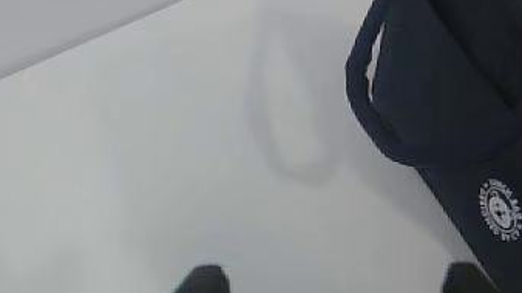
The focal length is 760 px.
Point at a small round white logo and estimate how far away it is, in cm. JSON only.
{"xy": [504, 207], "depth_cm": 37.5}
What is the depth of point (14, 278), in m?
0.469
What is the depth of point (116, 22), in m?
0.583
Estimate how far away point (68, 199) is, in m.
0.502
